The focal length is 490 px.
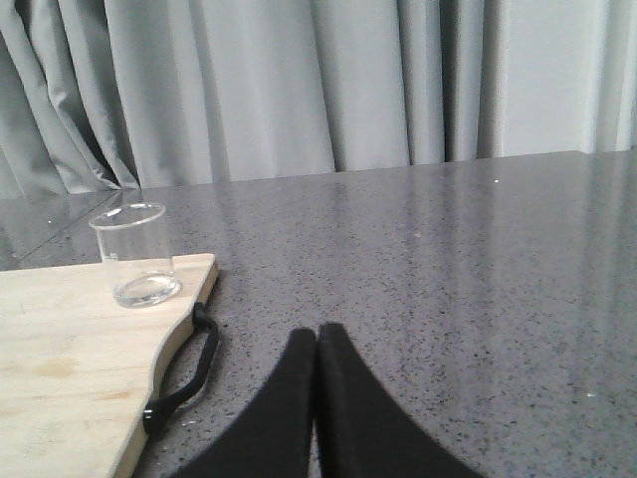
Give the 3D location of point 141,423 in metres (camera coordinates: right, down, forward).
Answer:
(-0.084, 0.091, 0.229)

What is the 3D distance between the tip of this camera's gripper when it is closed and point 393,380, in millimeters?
159

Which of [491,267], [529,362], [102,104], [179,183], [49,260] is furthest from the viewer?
[179,183]

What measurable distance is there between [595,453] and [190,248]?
0.374 m

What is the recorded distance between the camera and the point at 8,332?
32.0 centimetres

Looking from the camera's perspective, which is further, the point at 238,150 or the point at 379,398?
the point at 238,150

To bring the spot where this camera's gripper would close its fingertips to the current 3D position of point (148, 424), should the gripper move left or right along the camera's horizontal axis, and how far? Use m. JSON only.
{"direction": "left", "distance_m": 0.083}

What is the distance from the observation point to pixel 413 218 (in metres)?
0.510

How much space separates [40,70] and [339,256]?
516 mm

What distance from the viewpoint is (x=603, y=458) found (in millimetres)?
205

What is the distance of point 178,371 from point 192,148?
504mm

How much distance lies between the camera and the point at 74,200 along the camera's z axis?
2.276ft

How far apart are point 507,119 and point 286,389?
27.85 inches

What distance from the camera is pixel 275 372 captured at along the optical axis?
91 mm

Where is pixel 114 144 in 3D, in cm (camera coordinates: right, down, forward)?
(-29.8, -12.0, 70.4)

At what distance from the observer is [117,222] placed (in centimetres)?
34.2

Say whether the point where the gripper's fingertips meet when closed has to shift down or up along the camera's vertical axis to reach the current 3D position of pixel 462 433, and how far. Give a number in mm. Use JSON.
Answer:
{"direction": "down", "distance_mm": 62}

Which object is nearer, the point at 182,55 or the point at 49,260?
the point at 49,260

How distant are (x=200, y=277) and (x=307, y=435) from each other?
31.1cm

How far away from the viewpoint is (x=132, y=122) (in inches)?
27.29

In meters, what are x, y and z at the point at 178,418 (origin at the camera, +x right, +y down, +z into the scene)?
(-0.074, 0.097, 0.251)

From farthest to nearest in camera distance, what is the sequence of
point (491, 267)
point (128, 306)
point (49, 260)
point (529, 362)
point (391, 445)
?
1. point (49, 260)
2. point (491, 267)
3. point (128, 306)
4. point (529, 362)
5. point (391, 445)

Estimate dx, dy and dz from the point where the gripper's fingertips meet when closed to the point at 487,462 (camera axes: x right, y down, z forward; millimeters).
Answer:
(69, 67, 91)

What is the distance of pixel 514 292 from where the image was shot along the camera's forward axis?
34.4cm

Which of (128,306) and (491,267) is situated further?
(491,267)

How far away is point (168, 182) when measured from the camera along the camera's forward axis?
739 mm

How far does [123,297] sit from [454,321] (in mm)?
222
